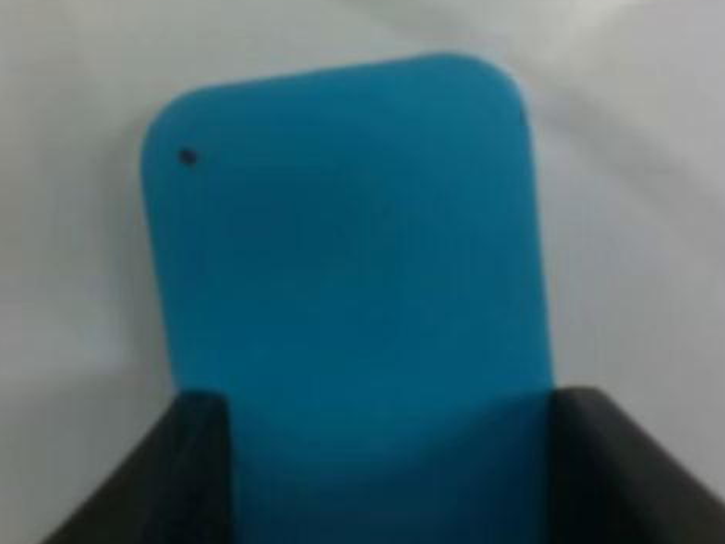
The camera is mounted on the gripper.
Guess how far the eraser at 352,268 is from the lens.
118 mm

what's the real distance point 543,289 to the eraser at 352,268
24 mm

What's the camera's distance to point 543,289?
120 mm

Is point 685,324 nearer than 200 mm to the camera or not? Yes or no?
yes

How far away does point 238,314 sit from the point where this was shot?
119 mm

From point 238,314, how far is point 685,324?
62 mm

